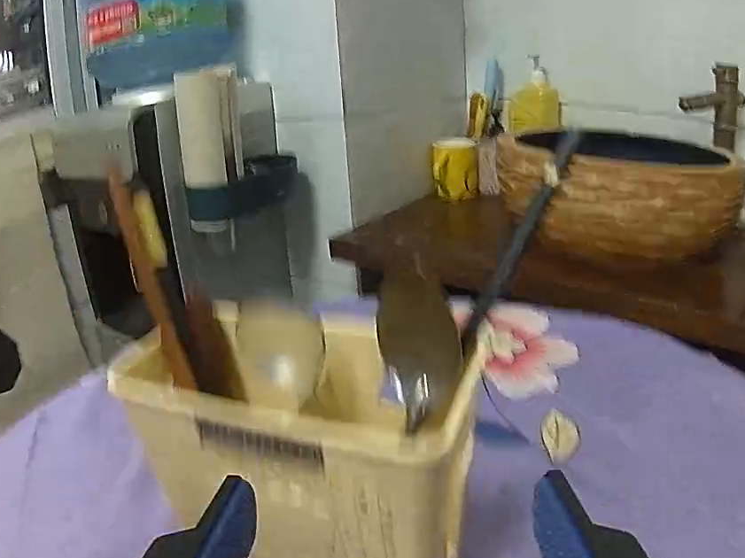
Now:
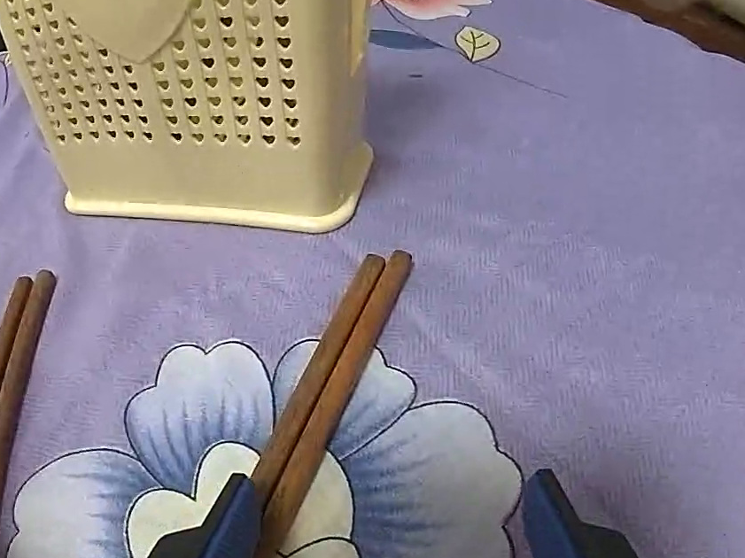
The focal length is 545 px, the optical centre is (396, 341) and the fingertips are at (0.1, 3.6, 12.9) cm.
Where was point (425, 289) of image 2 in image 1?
out of view
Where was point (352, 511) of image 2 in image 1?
out of view
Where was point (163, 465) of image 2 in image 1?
out of view
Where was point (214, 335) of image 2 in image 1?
out of view
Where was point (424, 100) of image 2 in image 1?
[509, 525]
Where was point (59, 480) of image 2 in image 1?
out of view
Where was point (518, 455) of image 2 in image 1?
out of view
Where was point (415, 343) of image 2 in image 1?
out of view
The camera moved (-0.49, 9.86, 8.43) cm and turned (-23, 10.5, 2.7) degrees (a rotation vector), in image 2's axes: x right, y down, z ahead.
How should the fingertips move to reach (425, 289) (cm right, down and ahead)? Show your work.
Match in image 1: out of view, so can't triangulate
Depth by eye ≈ 17.6 cm
Right of the camera = (x − centre x) × depth / focal length = (425 − 396) × 17.6 / 545 = 0.9 cm
Down from the camera = (y − centre y) × depth / focal length = (289 − 341) × 17.6 / 545 = -1.7 cm
From the fingertips = (right, down, depth) − fingertips = (0.9, -1.7, 17.6) − (0.1, 3.6, 12.9) = (0.8, -5.3, 4.7) cm
Between the fingers? no
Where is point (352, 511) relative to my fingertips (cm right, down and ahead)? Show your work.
Match in image 1: out of view, so can't triangulate
Depth by eye ≈ 13.0 cm
Right of the camera ≈ -1.1 cm
Down from the camera ≈ 4.2 cm
From the fingertips = (right, down, depth) − fingertips = (-1.1, 4.2, 13.0) − (0.1, 3.6, 12.9) = (-1.2, 0.6, 0.1) cm
Between the fingers? yes
